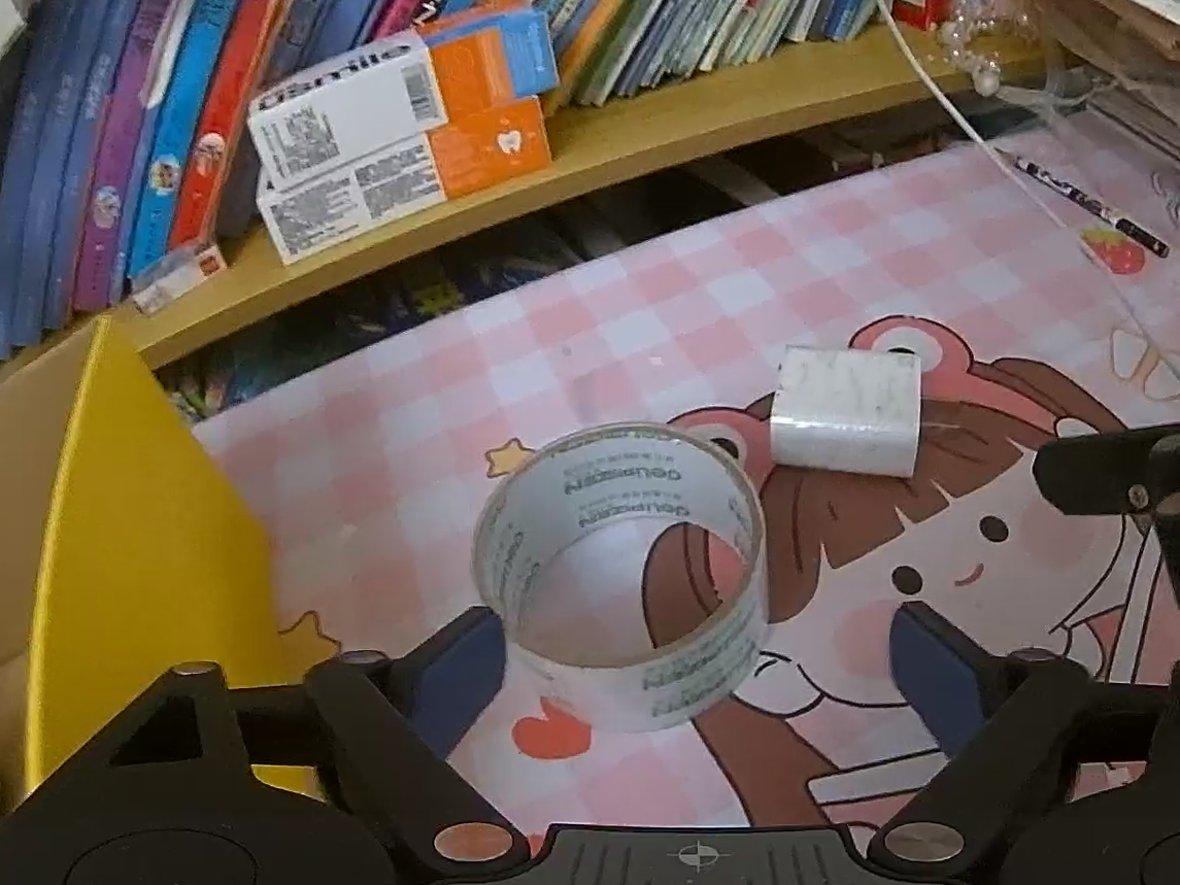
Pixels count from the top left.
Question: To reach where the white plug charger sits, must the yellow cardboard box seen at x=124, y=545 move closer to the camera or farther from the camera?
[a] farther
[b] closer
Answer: [a]

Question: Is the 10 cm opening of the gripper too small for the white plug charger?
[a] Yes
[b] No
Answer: [b]

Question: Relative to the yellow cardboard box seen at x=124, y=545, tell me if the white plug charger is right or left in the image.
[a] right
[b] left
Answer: [a]

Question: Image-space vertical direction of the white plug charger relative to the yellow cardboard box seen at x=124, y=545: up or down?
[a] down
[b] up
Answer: [b]

